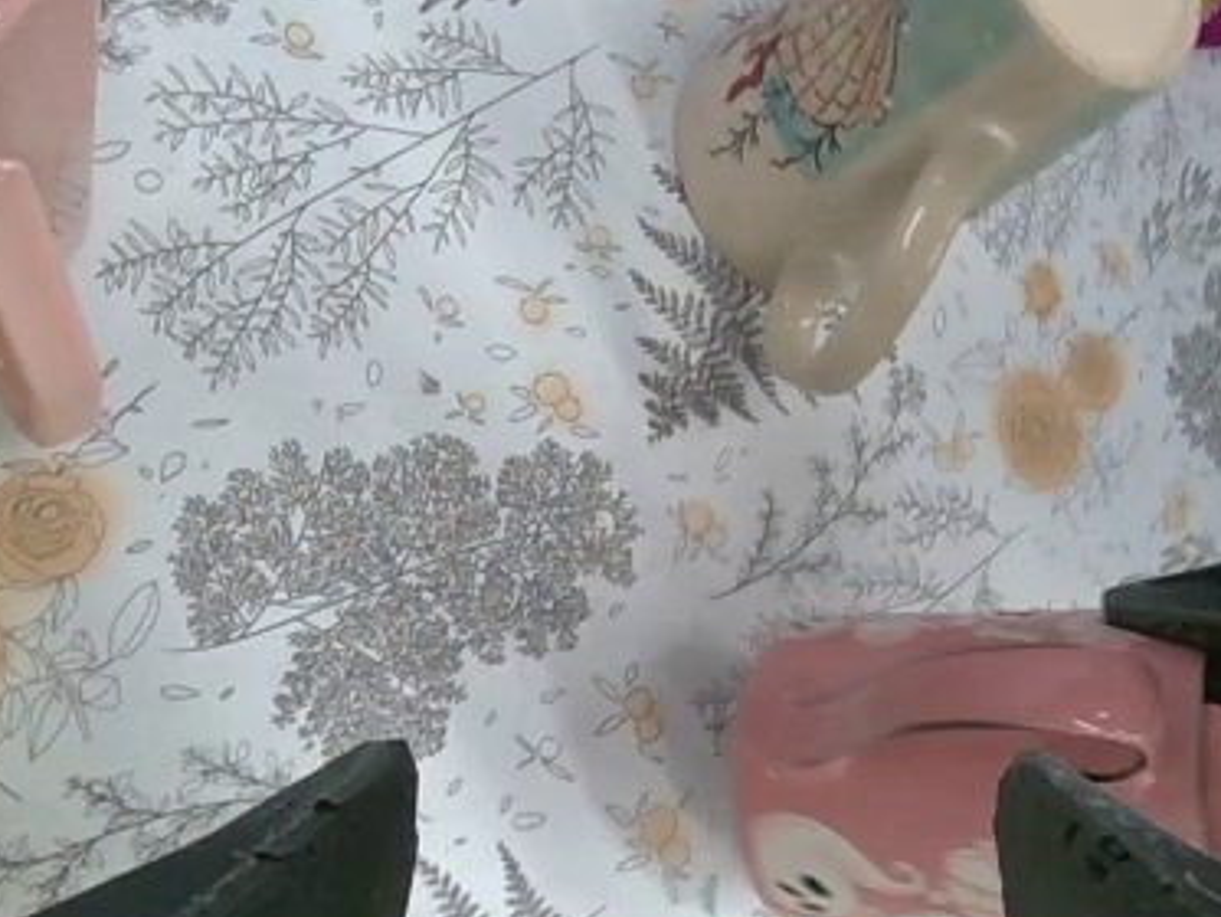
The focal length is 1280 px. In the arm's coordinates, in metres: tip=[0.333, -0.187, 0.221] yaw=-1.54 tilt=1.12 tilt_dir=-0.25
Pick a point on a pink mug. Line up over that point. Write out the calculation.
Pink mug: pixel (882, 728)
Going straight down, the gripper lands at: (308, 812)
Offset right in the image ≈ 0.105 m
Offset up in the image ≈ 0.020 m
Image right, in the arm's axes = (cos(yaw), sin(yaw)) = (cos(-1.54), sin(-1.54)) = (0.031, -1.000)
Image up, in the arm's axes = (-sin(yaw), cos(yaw)) = (1.000, 0.031)
Move = offset right · image right + offset up · image up = 0.105 · (0.031, -1.000) + 0.020 · (1.000, 0.031) = (0.023, -0.104) m
Goal = tip + move = (0.333, -0.187) + (0.023, -0.104) = (0.356, -0.291) m
Distance to move = √(0.023² + (-0.104)²) = 0.107 m
Lined up already (within 0.02 m)? 0.107 ≥ 0.02, so no
